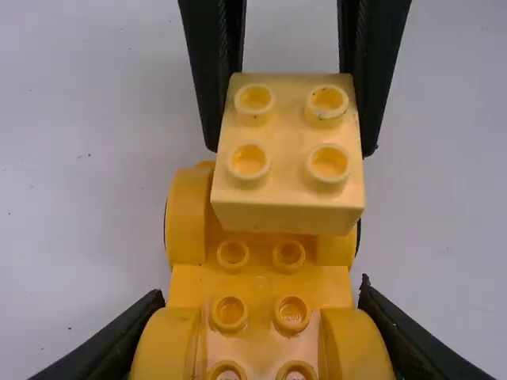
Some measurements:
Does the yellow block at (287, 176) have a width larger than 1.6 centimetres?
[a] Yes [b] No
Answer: a
